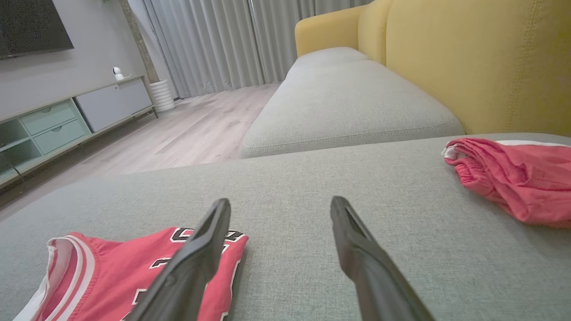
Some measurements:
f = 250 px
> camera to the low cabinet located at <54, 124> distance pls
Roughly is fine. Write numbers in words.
one hundred eighty-three centimetres
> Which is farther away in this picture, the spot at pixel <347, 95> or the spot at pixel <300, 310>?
the spot at pixel <347, 95>
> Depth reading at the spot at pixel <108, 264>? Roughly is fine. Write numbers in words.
twenty-two centimetres
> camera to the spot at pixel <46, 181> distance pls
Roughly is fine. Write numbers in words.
one hundred seventy-seven centimetres
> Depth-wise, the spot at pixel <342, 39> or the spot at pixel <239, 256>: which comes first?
the spot at pixel <239, 256>
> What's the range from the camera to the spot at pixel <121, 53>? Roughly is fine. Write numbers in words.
two hundred ninety-seven centimetres
